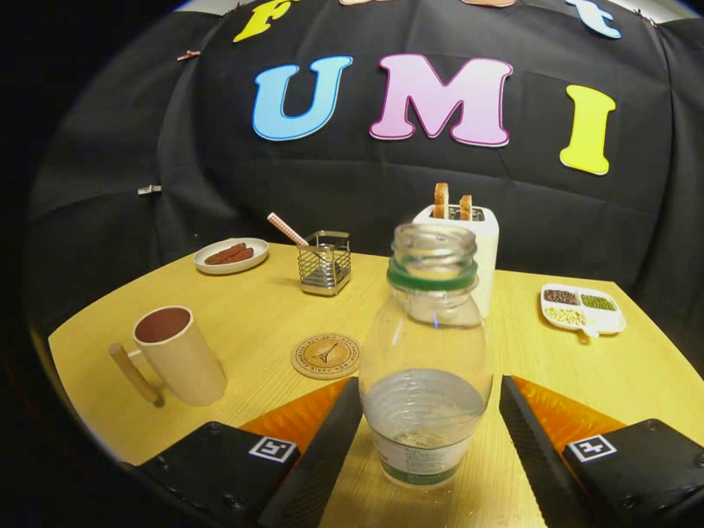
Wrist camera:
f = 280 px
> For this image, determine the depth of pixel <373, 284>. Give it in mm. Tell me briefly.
It's about 503 millimeters away.
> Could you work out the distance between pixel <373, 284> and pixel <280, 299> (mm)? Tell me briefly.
I get 167 millimeters.
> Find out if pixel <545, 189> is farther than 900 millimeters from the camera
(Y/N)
N
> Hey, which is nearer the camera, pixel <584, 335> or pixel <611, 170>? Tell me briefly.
Pretty sure it's pixel <584, 335>.
